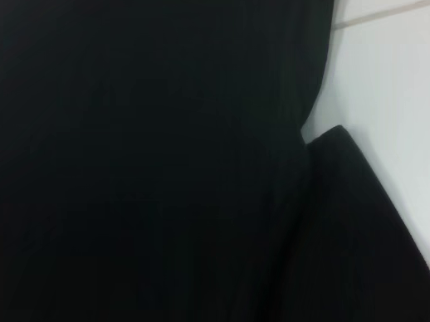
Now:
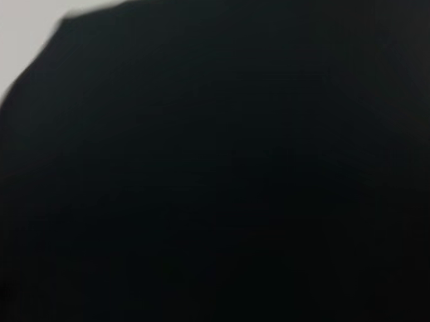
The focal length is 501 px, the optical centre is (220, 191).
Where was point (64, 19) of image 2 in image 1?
out of view
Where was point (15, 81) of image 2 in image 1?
out of view
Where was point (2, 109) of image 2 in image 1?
out of view
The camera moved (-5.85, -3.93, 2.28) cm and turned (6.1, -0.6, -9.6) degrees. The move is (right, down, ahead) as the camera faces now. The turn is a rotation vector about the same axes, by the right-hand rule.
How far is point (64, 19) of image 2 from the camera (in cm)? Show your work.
Same point in image 1: out of view, so can't triangulate
Depth ~ 75.4 cm
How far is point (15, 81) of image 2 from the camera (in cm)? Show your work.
Same point in image 1: out of view, so can't triangulate
Depth ~ 67.1 cm
